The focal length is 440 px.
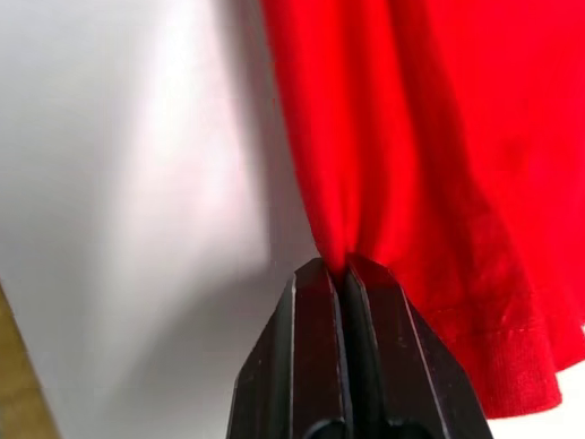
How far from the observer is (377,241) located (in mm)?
94

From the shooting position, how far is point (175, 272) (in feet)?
0.311

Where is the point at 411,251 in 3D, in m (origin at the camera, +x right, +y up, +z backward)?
(0.027, -0.007, -0.098)

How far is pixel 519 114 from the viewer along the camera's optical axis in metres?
0.106

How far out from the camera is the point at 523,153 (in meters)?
0.105

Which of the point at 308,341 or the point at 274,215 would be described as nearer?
the point at 308,341

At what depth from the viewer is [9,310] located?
0.084 m

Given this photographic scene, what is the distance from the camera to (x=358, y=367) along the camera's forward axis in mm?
68

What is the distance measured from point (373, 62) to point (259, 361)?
0.219 ft

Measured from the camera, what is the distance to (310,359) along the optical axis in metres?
0.063

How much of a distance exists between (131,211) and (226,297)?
0.027 m

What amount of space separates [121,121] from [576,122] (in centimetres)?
11.0

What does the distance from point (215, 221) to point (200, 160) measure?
0.014 meters

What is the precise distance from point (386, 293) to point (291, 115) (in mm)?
41

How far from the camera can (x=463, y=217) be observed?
0.318 ft

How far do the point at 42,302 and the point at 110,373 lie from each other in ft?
0.064

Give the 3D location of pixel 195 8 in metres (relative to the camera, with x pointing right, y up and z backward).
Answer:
(-0.021, 0.045, -0.096)

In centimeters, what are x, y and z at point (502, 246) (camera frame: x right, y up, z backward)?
(4.6, -0.6, -9.4)

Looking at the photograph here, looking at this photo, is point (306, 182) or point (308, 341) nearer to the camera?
point (308, 341)

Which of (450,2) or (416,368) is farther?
(450,2)

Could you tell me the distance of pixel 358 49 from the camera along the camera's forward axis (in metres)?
0.095
